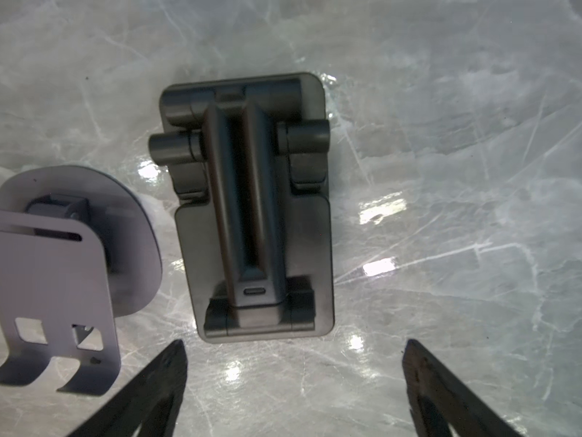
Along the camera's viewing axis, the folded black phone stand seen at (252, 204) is 10 centimeters out.
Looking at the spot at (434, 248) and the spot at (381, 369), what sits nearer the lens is the spot at (434, 248).
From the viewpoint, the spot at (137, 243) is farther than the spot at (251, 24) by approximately 3 centimeters.
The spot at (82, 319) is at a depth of 13 centimeters.
